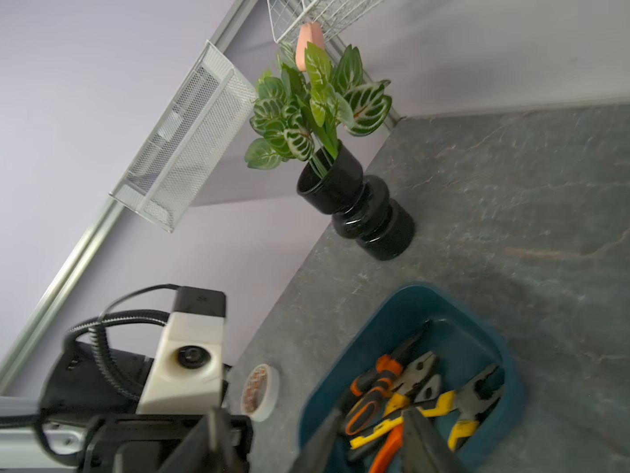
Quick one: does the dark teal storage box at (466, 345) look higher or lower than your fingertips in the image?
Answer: higher
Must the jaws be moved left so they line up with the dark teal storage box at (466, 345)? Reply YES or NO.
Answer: NO
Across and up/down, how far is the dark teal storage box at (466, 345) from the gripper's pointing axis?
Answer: 0.168 m to the right and 0.137 m down
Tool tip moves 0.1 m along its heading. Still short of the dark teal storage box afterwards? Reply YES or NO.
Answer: YES
